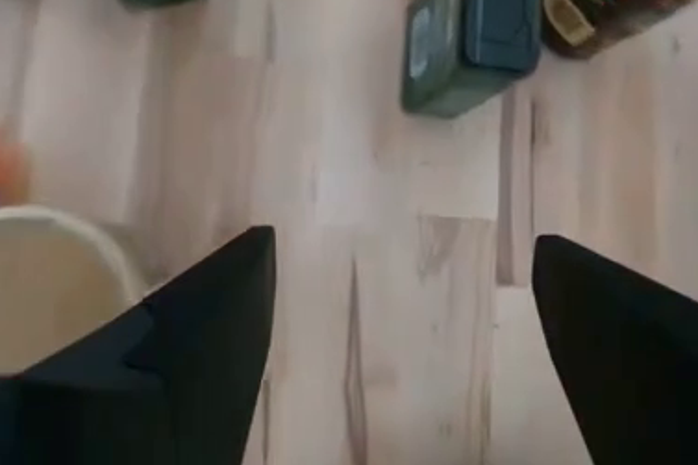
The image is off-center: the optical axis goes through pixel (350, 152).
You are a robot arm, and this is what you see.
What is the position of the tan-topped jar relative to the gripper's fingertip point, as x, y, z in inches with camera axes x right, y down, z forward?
(-4.0, 0.8, 1.7)
